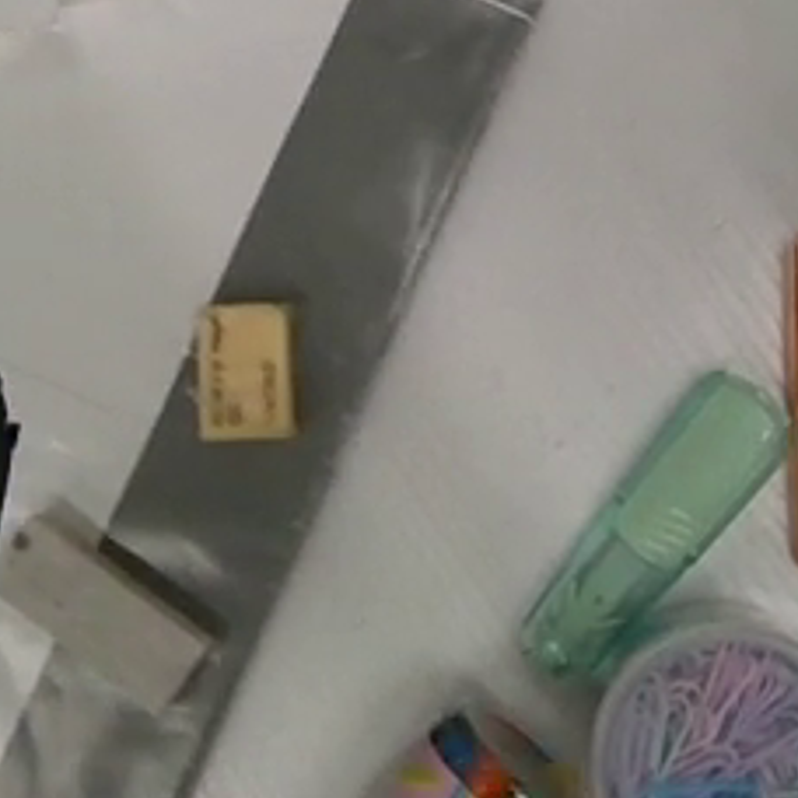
If the green highlighter at (719, 439) is pushed straight away from the small yellow block at (246, 393), which way does the green highlighter at (719, 439) slide in the image, right or left?
a: left b: right
Answer:
b
If the dark grey strip at (99, 778) and the small yellow block at (246, 393) traded places, would the dark grey strip at (99, 778) then be on the left or right of the small yellow block at (246, 393) in the photo?
a: left b: right
Answer:
b
If a person has spotted the green highlighter at (719, 439), is looking leftward in the picture the right advice for finding the dark grey strip at (99, 778)?
a: yes b: no
Answer:
a
If you slide a card upward over the picture from the bottom, which of the green highlighter at (719, 439) or the dark grey strip at (99, 778) disappears sooner?
a: the green highlighter b: the dark grey strip
Answer:
b
If you convert top-origin pixel y to y-up coordinates using y' = height - y, which has the larger y', the green highlighter at (719, 439) or the dark grey strip at (99, 778)?
a: the green highlighter b: the dark grey strip
Answer:
a
